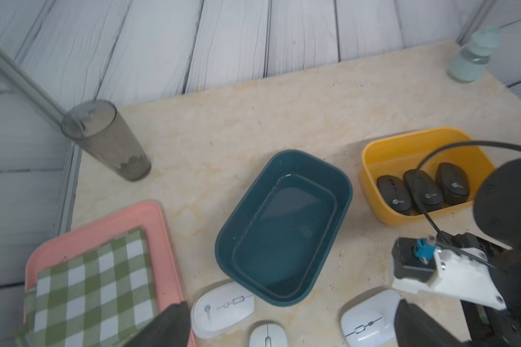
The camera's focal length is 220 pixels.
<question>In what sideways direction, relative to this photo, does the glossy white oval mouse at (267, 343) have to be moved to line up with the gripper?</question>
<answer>right</answer>
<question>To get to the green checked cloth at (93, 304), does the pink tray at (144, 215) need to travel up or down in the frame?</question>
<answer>down</answer>
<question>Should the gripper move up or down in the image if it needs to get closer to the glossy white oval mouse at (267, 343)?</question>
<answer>down</answer>
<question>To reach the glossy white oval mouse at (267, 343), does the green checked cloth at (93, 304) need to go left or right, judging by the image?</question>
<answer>right</answer>
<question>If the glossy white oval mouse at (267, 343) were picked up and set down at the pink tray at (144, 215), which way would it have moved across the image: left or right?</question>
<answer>left</answer>
